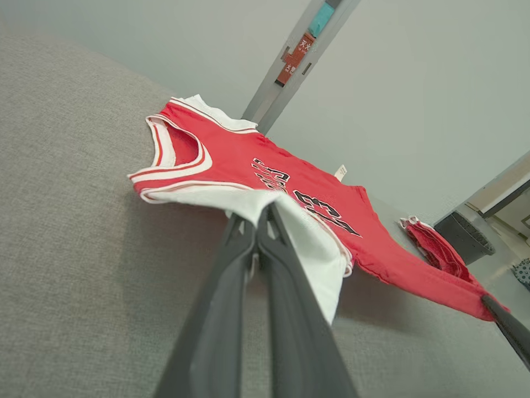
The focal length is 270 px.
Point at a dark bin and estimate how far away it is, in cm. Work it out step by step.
Location: (454, 227)
Opposite edges: (446, 217), (481, 257)
Span in the image = √((481 − 446)² + (257 − 217)²) = 53 px
Real span ≈ 22.7 cm
Depth = focal length × real span / span in the image = 270 × 22.7 / 53 = 115.6 cm
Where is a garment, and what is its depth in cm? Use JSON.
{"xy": [216, 158], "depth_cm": 33.3}
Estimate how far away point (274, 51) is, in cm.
71.0
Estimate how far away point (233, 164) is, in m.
0.34
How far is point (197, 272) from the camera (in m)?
0.23
